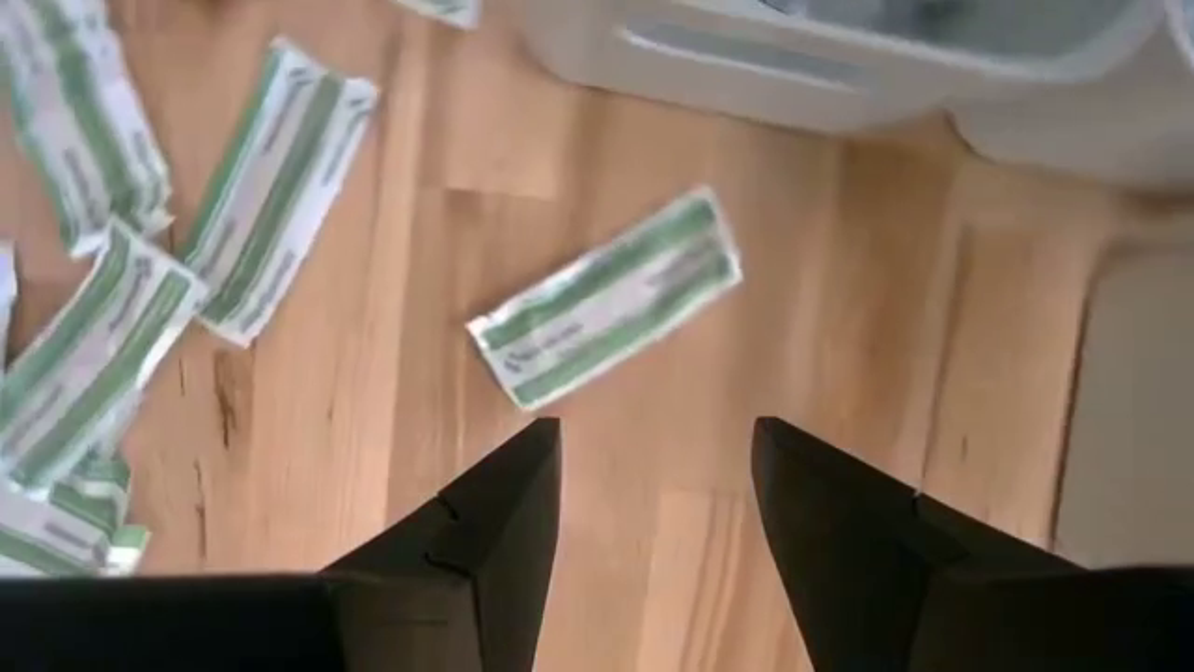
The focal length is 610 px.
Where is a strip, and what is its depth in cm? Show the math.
Location: (84, 366)
Endpoints: (42, 336), (134, 399)
Size in the image = sqrt((134 - 42)^2 + (399 - 336)^2) = 112 px
Physical size ≈ 3.3 cm
Depth = focal length * physical size / size in the image = 610 * 3.3 / 112 = 18.0 cm
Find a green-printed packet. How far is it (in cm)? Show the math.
Location: (624, 295)
Endpoints: (494, 371), (730, 232)
Size in the image = sqrt((730 - 494)^2 + (371 - 232)^2) = 274 px
Physical size ≈ 8.7 cm
Depth = focal length * physical size / size in the image = 610 * 8.7 / 274 = 19.4 cm
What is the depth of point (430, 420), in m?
0.192
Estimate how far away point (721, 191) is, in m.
0.192
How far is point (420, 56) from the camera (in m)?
0.182
